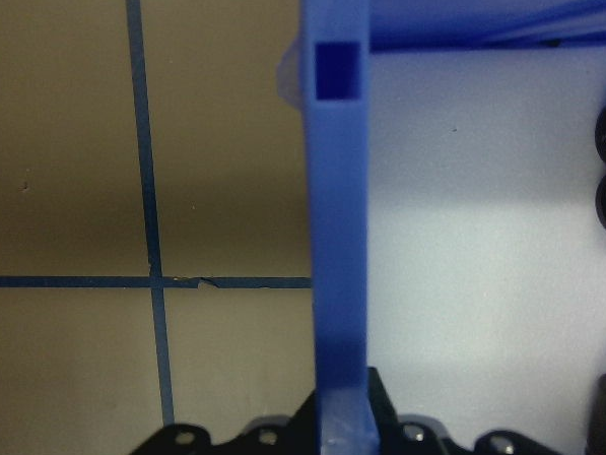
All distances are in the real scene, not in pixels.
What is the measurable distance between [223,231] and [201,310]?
75mm

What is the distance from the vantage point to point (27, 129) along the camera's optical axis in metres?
0.366

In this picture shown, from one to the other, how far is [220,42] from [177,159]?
0.313ft

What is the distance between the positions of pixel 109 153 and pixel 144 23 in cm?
10.2

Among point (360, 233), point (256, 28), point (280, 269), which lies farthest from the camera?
point (280, 269)

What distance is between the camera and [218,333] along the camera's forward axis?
414mm

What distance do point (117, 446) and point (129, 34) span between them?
0.365 m

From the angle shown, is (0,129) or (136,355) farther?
(136,355)

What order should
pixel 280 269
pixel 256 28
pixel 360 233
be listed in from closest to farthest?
pixel 360 233 < pixel 256 28 < pixel 280 269

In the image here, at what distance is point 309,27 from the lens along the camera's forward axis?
0.286 ft

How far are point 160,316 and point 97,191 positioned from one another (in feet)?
0.385

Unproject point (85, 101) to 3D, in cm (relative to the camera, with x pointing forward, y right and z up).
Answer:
(36.0, -16.5, 9.6)

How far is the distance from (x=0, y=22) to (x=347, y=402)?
37.9cm

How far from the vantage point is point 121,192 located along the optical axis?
0.380m

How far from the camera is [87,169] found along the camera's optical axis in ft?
1.228

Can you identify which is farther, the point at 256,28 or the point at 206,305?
the point at 206,305

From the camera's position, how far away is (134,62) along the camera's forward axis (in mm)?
353

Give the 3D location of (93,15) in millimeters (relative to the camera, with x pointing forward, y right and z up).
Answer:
(344, -152, 154)

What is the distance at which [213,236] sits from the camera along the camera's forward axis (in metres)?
0.390

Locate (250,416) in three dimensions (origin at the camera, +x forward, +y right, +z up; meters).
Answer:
(0.437, -0.049, -0.176)

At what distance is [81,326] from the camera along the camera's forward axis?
0.412 metres

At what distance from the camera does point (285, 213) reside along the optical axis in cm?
38.5

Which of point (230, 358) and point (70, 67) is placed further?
point (230, 358)
